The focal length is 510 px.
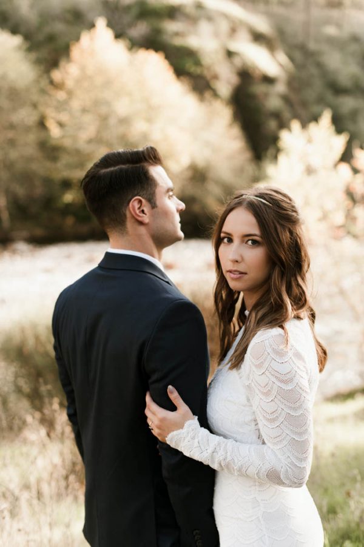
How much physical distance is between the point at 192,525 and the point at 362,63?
1242 inches

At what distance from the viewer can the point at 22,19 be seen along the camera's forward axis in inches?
837

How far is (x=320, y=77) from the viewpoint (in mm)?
27344

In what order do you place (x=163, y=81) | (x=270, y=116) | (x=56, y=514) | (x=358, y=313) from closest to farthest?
1. (x=56, y=514)
2. (x=358, y=313)
3. (x=163, y=81)
4. (x=270, y=116)

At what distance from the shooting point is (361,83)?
88.8 ft

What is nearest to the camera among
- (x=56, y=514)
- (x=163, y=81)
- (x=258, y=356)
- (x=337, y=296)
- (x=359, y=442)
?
(x=258, y=356)

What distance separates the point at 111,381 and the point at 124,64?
63.2 feet

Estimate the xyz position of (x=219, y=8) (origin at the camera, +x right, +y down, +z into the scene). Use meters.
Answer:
(1.80, -12.60, 24.20)

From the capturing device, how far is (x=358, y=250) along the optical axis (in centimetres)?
804

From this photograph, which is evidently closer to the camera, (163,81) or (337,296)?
(337,296)

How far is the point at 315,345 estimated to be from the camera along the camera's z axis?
1.72 meters

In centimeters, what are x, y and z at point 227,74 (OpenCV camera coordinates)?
(204, -889, 2275)

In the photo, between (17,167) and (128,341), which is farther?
(17,167)

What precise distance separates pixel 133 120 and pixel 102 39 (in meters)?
3.02

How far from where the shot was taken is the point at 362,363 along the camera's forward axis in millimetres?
11336

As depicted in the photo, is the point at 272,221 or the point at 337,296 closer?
the point at 272,221

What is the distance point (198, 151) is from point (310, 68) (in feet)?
36.4

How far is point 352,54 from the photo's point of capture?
1140 inches

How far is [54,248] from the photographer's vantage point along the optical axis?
18812mm

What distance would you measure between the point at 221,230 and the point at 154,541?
3.63 ft

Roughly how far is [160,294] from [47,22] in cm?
2341

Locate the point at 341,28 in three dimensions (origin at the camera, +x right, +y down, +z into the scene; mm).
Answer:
(9568, -14744, 30641)

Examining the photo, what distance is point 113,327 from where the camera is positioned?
167 cm
